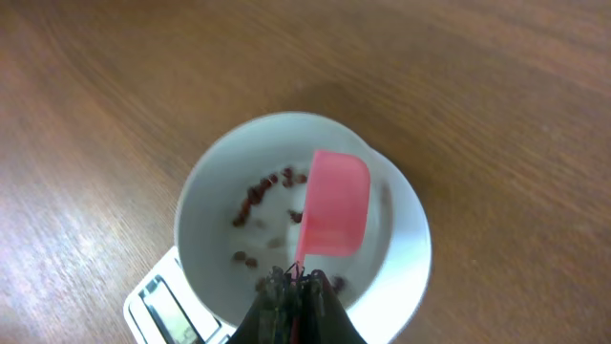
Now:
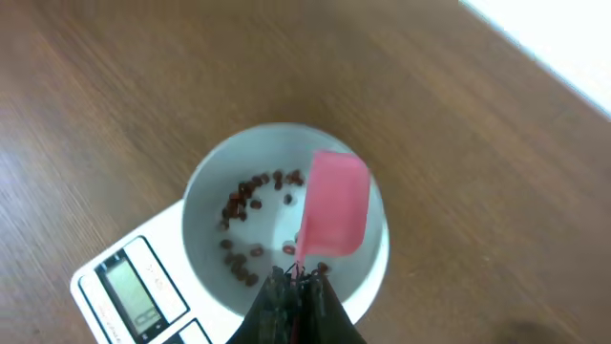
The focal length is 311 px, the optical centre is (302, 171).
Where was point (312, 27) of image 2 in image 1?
[316, 16]
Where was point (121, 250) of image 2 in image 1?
[158, 275]
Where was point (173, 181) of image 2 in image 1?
hidden
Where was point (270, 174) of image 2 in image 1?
[278, 173]
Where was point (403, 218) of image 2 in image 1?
[451, 194]
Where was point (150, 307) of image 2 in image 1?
[187, 327]
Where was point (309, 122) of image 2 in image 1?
[326, 112]
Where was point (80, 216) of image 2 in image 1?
[130, 247]
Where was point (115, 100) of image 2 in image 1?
[148, 138]
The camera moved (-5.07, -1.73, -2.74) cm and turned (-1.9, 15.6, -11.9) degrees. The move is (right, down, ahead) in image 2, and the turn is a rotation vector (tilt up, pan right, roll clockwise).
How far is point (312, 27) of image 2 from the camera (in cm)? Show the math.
Match in image 1: (316, 16)
Lens distortion: small
Without the rotation = (316, 16) rotated by (1.9, -15.6, 11.9) degrees = (264, -1)
Shift in x = 264 - 312 = -48 px
Pixels from centre = 264 - 302 = -38 px
Depth = (focal length * move right - pixels from centre * move ahead) / shift = (311 * (-5.07) - (-38) * (-2.74)) / (-48) = (-1576.77 - 104.12) / (-48) = -1680.89 / (-48) = 35.0 cm
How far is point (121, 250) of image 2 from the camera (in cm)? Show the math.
Match in image 1: (158, 275)
Lens distortion: small
Without the rotation = (158, 275) rotated by (1.9, -15.6, 11.9) degrees = (17, 236)
Shift in x = 17 - 121 = -104 px
Pixels from centre = 17 - 302 = -285 px
Depth = (focal length * move right - pixels from centre * move ahead) / shift = (311 * (-5.07) - (-285) * (-2.74)) / (-104) = (-1576.77 - 780.9) / (-104) = -2357.67 / (-104) = 22.7 cm
